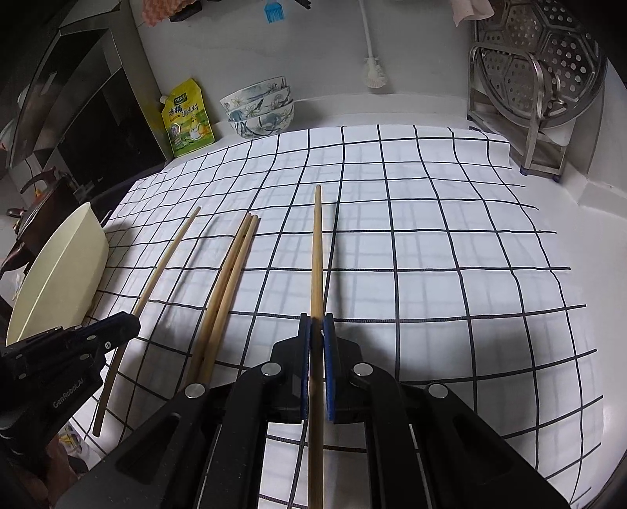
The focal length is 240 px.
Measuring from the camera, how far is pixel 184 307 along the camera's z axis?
0.175 meters

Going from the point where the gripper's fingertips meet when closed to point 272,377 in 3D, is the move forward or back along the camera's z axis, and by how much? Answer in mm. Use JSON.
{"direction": "back", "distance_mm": 58}

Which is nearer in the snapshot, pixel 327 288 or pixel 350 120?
pixel 327 288

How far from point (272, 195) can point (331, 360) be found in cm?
20.4

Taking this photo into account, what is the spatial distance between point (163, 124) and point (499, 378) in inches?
27.22

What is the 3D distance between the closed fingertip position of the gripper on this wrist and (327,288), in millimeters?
40

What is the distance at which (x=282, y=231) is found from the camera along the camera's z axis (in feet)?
0.678

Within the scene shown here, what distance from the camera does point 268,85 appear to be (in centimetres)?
27.7

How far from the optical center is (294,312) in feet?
0.509

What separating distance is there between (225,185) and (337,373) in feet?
0.928

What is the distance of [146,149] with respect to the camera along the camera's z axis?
1.389ft

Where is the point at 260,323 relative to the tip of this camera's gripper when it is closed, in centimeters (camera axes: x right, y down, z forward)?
(-3.7, 0.1, 2.5)

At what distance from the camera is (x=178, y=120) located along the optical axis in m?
0.412

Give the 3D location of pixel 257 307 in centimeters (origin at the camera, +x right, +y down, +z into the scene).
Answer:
(-4.0, 2.8, 16.3)

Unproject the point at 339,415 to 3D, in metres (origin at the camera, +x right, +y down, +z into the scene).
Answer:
(0.007, 0.045, 0.063)

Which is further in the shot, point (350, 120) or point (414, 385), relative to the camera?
point (350, 120)

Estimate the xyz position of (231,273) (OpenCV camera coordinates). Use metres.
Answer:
(-0.068, 0.006, 0.187)

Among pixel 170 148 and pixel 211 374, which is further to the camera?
pixel 170 148

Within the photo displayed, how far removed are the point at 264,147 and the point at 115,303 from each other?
0.929ft

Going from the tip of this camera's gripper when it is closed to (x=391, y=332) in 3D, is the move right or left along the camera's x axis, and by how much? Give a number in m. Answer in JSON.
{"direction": "right", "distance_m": 0.044}

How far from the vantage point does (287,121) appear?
1.115ft

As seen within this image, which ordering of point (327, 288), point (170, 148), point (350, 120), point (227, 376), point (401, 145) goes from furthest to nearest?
point (170, 148) > point (350, 120) > point (401, 145) > point (327, 288) > point (227, 376)

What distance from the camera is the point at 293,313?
154mm

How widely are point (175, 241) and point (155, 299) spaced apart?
64 mm

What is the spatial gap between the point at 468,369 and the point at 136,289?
0.291 meters

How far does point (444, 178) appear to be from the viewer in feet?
0.696

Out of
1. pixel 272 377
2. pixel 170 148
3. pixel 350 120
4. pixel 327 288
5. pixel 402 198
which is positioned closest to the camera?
pixel 272 377
